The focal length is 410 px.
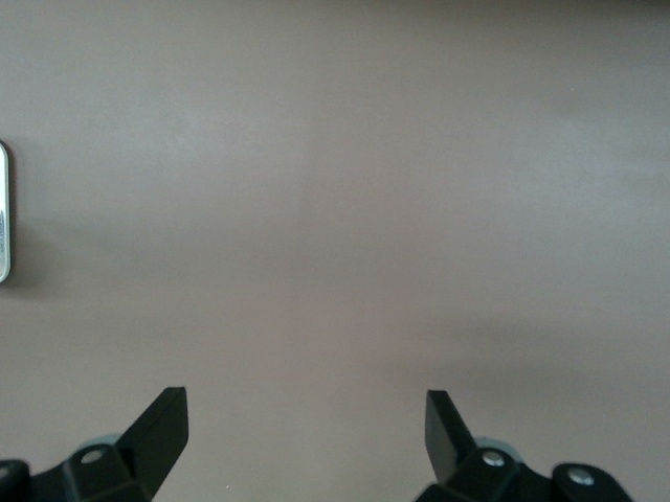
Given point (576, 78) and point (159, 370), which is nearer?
point (576, 78)

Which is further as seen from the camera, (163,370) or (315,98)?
(163,370)

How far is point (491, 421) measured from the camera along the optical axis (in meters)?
0.617

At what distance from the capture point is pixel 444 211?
1.905 feet

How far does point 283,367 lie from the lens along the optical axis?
0.612 m

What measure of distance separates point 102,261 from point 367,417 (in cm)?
46.4

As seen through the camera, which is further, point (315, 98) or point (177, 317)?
point (177, 317)

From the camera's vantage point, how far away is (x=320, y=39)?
556 mm

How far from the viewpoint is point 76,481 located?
9.9 centimetres

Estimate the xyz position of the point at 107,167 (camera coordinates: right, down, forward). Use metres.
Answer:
(-0.333, -0.123, 0.581)

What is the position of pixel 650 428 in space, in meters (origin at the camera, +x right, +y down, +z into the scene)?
(0.478, 0.269, 0.614)

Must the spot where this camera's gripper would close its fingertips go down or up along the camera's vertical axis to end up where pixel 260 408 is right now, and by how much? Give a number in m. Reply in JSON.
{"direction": "down", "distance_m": 0.180}

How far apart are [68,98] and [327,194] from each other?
1.286 feet

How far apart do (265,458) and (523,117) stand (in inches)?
25.10

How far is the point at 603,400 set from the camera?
0.610 metres

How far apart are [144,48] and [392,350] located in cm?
55.9

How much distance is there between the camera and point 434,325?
0.601 metres

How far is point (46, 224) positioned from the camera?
1.944 ft

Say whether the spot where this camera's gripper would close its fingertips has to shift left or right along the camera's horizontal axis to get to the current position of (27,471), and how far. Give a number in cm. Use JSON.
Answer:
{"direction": "left", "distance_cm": 8.3}

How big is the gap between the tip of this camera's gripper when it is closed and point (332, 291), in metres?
0.433

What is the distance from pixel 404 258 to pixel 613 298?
0.316m

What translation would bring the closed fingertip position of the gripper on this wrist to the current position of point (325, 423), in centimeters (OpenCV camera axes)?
(-0.9, 20.3, 45.8)

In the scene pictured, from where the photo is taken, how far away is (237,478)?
2.085 ft

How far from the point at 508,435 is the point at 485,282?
244 millimetres

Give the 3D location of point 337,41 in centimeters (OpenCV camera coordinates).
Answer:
(0.0, -29.2, 55.5)
